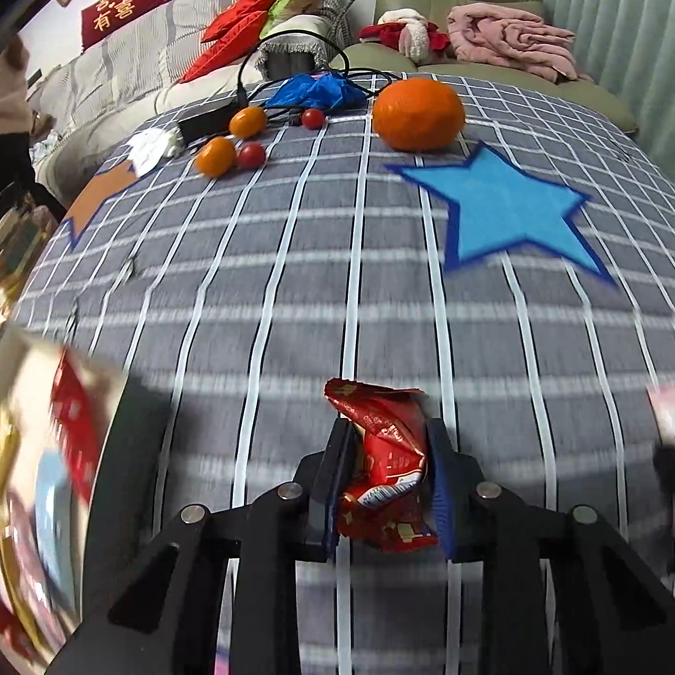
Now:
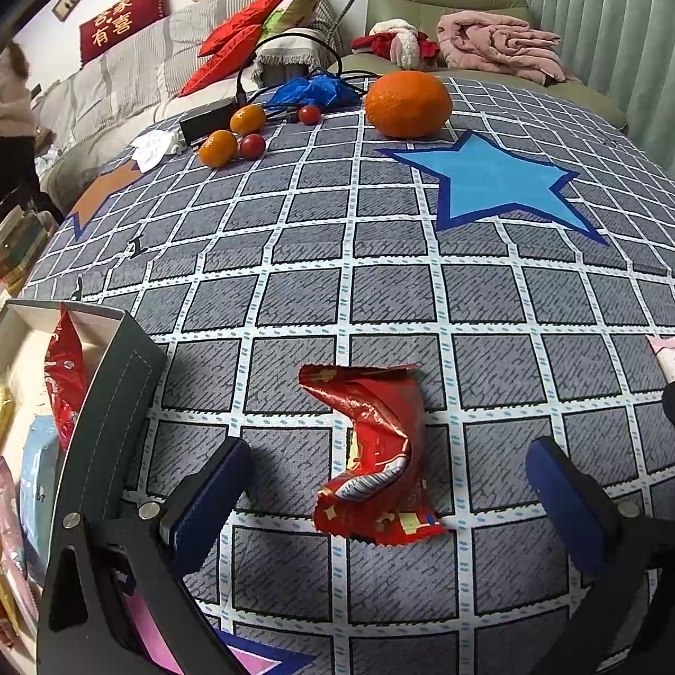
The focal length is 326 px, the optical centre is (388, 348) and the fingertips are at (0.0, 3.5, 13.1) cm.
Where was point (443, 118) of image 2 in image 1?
[454, 132]
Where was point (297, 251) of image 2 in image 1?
[300, 291]
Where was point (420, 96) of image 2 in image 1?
[431, 110]
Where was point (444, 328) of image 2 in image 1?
[447, 386]
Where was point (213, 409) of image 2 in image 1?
[219, 454]
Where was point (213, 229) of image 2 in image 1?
[212, 253]
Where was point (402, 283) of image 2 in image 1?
[407, 335]
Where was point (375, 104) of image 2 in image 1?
[383, 116]
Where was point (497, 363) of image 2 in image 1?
[497, 421]
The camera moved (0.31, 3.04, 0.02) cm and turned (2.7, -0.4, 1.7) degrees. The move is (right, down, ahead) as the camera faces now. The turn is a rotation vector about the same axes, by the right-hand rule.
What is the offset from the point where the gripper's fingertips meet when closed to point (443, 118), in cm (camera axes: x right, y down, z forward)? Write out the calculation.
Same point in image 1: (454, 132)
Lens distortion: too large to triangulate
Depth by eye ~ 22.0 cm
Right of the camera ~ 4.6 cm
Down from the camera ~ -19.2 cm
Offset = (right, down, depth) - fingertips = (4.6, -19.2, 22.0) - (0.0, 3.5, 13.1) = (4.6, -22.7, 8.9) cm
Would the fingertips close on that exact spot? no
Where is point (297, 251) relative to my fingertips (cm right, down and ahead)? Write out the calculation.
Same point in image 1: (300, 291)
Lens distortion: small
Without the rotation = (300, 291) rotated by (-2.7, 0.4, -1.7) degrees = (302, 309)
Disparity in y = 309 - 251 = 58 px
Pixels from centre = 309 - 348 = -39 px
Depth = (focal length * move down - pixels from centre * move ahead) / disparity = (326 * 3.04 - (-39) * 0.02) / 58 = (991.04 - (-0.78)) / 58 = 991.82 / 58 = 17.1 cm
Right of the camera ~ -5.0 cm
Down from the camera ~ -5.4 cm
Offset = (right, down, depth) - fingertips = (-5.0, -5.4, 17.1) - (0.0, 3.5, 13.1) = (-5.0, -8.9, 4.0) cm
Would the fingertips close on that exact spot? no
